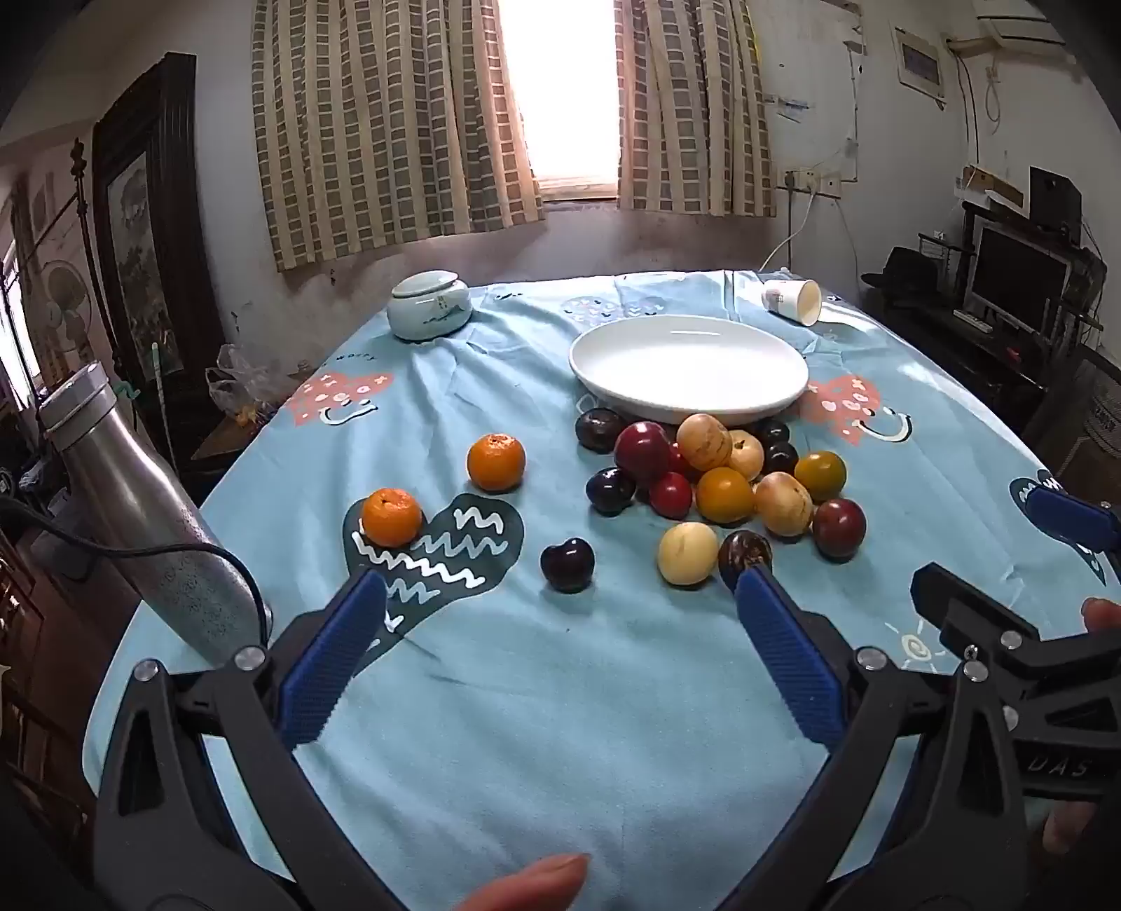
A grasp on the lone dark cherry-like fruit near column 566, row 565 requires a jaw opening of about 0.032 m.
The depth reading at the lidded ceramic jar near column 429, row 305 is 0.599 m.
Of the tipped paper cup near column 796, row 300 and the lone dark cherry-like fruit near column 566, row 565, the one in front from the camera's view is the lone dark cherry-like fruit.
